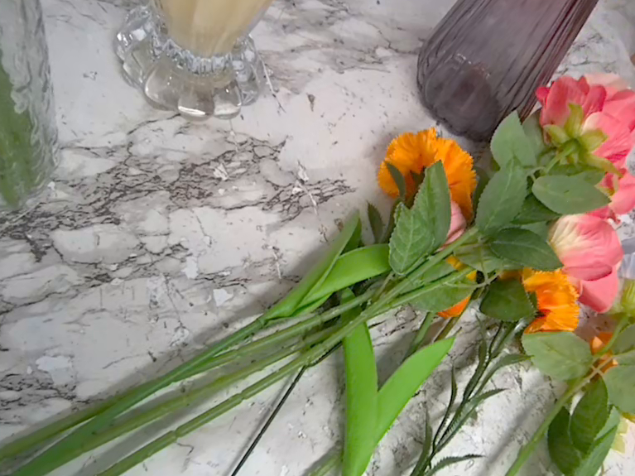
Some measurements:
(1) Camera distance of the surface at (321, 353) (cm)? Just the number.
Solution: 33.3
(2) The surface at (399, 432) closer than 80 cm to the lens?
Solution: Yes
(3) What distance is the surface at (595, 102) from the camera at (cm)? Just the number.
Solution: 37.7
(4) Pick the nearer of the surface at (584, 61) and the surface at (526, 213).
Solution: surface at (526, 213)
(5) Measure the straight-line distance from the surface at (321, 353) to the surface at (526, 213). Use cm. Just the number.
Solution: 16.2
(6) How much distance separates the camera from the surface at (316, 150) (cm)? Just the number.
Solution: 41.1
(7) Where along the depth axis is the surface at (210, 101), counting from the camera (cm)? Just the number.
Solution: 39.3
